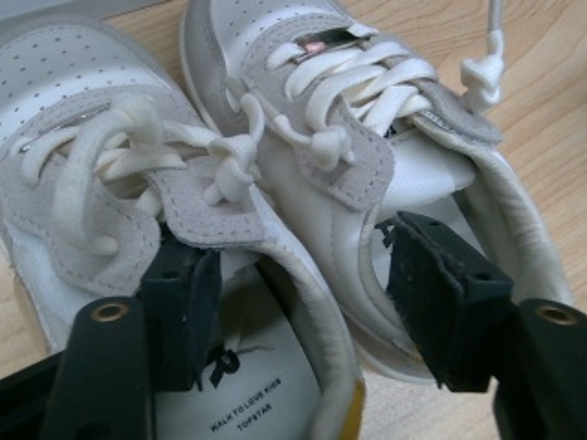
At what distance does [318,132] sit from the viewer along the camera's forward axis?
91mm

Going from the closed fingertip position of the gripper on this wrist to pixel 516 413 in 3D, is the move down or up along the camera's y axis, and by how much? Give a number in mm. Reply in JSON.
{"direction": "down", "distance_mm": 24}

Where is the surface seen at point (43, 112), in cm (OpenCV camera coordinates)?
(-6.7, -2.9, 10.2)

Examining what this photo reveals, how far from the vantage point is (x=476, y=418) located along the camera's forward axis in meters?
0.15

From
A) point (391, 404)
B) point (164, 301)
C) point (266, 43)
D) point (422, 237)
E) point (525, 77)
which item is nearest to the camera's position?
point (164, 301)

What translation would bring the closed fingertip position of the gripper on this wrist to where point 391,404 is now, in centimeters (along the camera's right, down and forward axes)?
(3.3, 5.9, 3.2)

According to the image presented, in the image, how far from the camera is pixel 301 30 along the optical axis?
0.12m

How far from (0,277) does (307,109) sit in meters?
0.12

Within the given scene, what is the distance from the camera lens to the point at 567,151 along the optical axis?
19.2 centimetres

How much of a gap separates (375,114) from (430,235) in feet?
0.11

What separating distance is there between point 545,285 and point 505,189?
29mm

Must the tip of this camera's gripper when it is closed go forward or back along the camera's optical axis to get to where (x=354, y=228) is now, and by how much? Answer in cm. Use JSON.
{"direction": "back", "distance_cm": 2.3}

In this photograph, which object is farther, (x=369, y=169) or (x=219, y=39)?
(x=219, y=39)

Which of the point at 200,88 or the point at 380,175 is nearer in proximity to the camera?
the point at 380,175

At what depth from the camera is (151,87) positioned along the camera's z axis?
0.351ft

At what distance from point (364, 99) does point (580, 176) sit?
0.14m

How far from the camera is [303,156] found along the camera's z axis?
99 mm

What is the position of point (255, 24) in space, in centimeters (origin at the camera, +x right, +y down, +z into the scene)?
(-1.2, -6.0, 12.2)

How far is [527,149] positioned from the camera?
18.8cm

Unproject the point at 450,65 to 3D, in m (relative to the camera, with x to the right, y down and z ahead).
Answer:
(0.073, -0.073, 0.191)

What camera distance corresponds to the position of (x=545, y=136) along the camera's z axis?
19.2 cm

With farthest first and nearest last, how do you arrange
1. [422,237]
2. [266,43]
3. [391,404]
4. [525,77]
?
[525,77] → [391,404] → [266,43] → [422,237]

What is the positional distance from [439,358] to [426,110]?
0.202 ft

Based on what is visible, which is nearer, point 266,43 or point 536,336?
point 536,336

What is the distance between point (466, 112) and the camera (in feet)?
0.35

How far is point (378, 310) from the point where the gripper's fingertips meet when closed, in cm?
3.3

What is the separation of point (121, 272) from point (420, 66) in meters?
0.09
